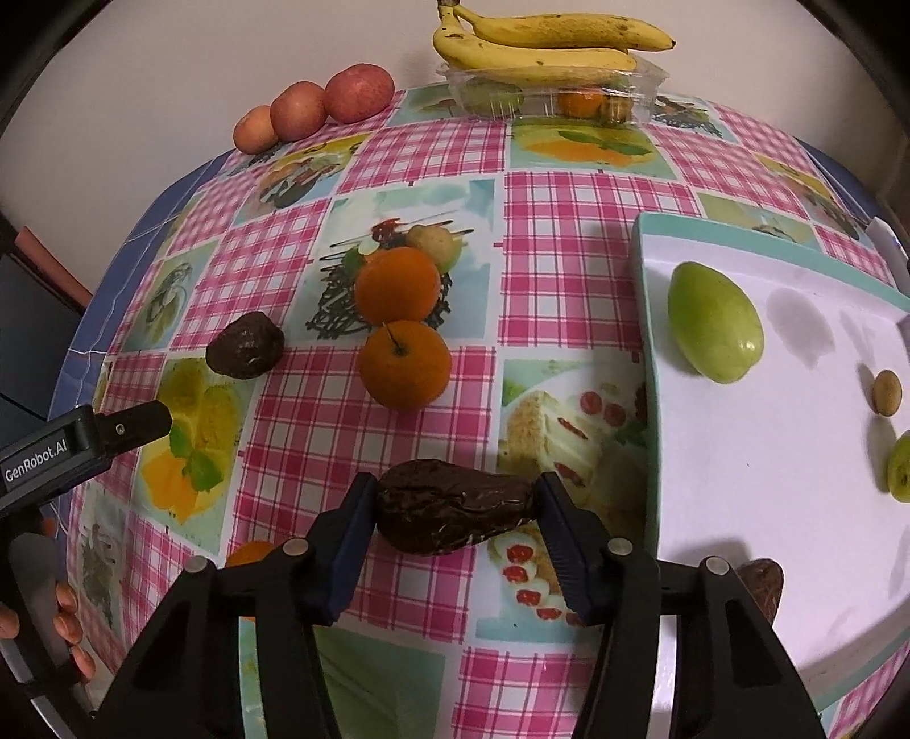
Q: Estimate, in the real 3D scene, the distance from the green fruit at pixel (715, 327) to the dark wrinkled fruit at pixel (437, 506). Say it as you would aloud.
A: twelve centimetres
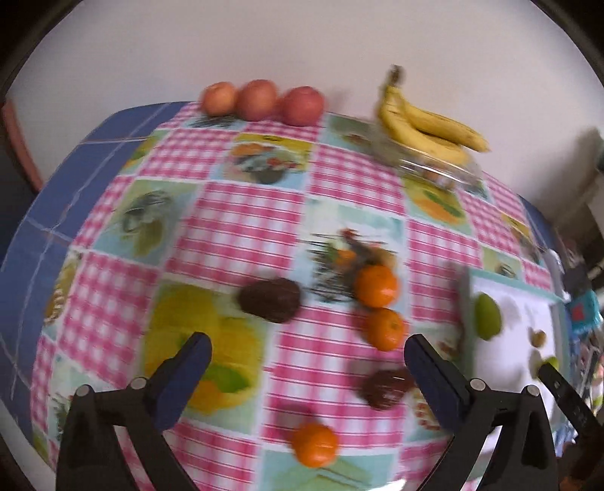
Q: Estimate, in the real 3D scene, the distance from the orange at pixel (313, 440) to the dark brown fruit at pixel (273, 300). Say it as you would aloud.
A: eleven centimetres
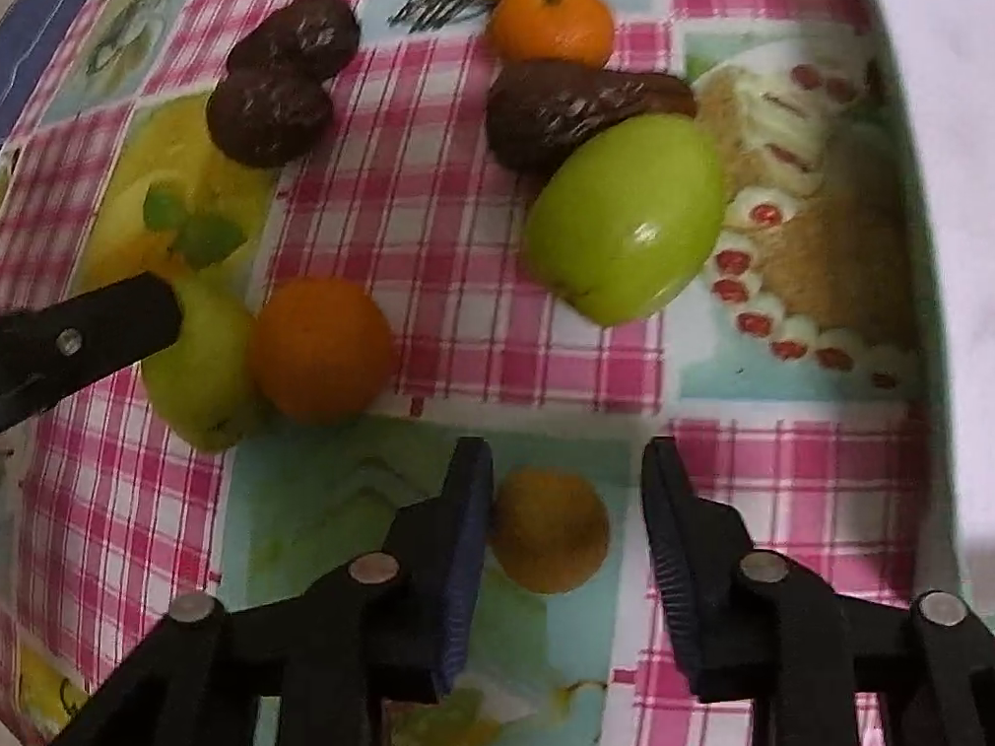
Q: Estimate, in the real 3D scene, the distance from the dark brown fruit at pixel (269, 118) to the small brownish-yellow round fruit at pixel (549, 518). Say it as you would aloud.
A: fifteen centimetres
